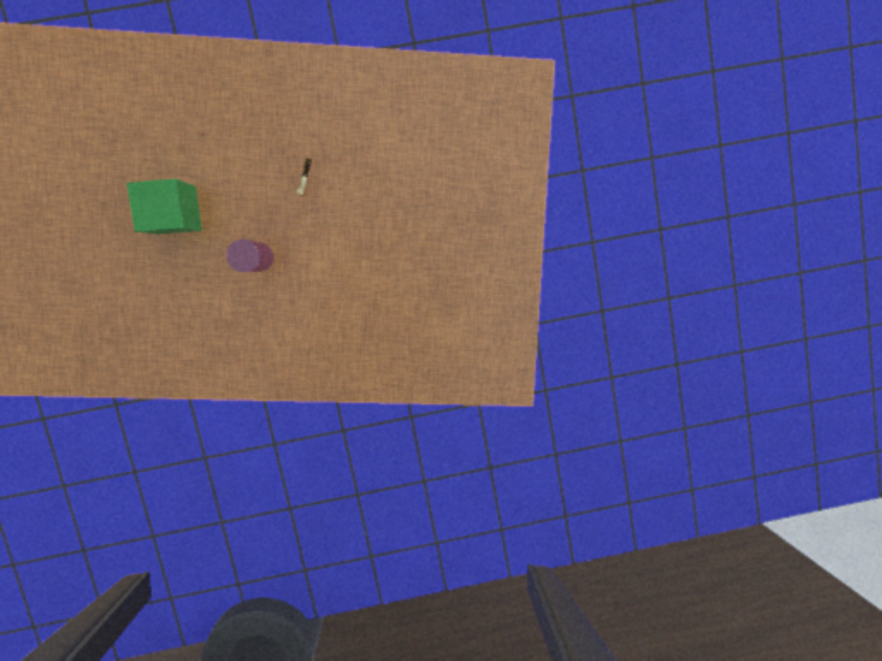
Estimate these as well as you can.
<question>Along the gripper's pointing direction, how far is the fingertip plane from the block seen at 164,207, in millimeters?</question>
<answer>approximately 264 millimeters</answer>
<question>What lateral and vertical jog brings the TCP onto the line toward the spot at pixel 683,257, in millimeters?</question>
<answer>right by 233 millimeters, up by 75 millimeters</answer>
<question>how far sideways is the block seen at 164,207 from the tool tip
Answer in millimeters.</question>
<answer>left by 159 millimeters</answer>
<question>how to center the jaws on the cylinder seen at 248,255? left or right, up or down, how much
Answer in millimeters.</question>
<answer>left by 102 millimeters, up by 74 millimeters</answer>
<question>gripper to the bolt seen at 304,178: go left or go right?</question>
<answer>left</answer>
